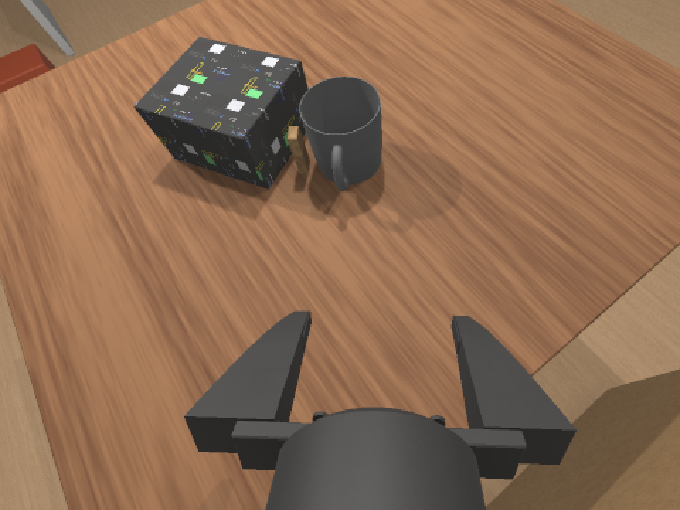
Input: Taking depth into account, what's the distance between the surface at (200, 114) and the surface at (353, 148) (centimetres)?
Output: approx. 16.3 cm
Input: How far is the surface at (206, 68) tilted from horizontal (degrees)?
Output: approx. 0 deg
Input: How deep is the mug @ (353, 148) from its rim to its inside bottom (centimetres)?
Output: approx. 7.5 cm
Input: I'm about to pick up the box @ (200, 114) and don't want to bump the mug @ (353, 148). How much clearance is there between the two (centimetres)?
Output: approx. 3.0 cm
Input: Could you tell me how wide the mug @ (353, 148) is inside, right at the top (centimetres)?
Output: approx. 8.1 cm
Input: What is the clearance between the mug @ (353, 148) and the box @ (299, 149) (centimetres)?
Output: approx. 0.8 cm
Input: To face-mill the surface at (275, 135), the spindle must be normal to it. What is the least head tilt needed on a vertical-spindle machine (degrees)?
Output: approx. 90 deg
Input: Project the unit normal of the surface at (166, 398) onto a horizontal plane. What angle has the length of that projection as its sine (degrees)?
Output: approx. 0 deg
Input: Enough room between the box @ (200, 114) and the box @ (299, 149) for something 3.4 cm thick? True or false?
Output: false
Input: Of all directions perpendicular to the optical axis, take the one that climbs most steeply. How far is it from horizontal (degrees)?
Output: approx. 28 deg
